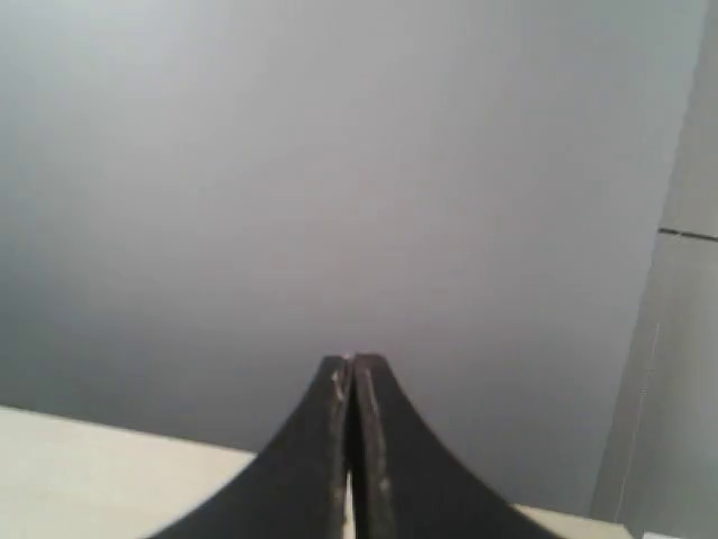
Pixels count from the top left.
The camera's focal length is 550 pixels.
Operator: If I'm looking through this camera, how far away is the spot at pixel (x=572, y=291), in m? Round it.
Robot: Roughly 0.97 meters from the viewpoint.
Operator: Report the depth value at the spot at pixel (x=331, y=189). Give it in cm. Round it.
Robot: Roughly 94 centimeters.
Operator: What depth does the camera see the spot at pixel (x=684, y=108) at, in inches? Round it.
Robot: Its depth is about 36 inches.
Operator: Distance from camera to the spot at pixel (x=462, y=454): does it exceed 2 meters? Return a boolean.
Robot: false
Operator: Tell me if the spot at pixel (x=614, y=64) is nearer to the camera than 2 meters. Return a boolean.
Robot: true
